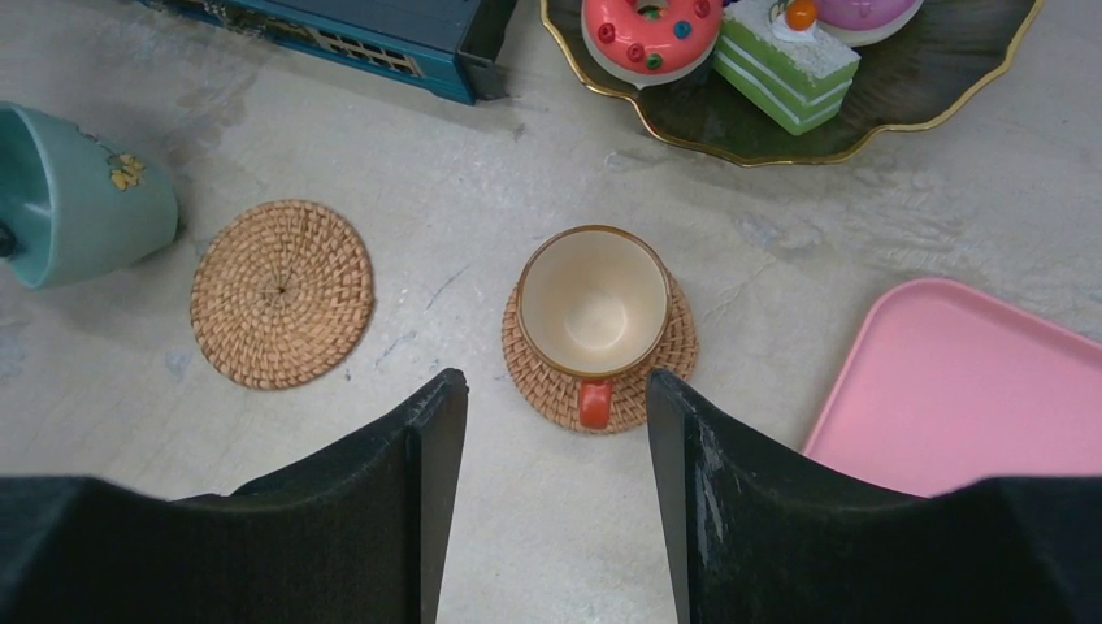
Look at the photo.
What is the depth value of the woven coaster located at <281, 291>?
A) 31.0cm
B) 50.8cm
Answer: A
The tan cup located at <594, 285> is how far from the camera?
A) 41.0cm
B) 24.5cm
Answer: B
How wide is the tan cup located at <594, 285>, so I know how far to open the claw?
A) 10.6cm
B) 18.1cm
C) 6.2cm
Answer: C
What depth would a depth sensor at the camera report for the pink tray located at <966, 399>?
A) 96.5cm
B) 50.6cm
C) 26.5cm
D) 13.9cm
Answer: C
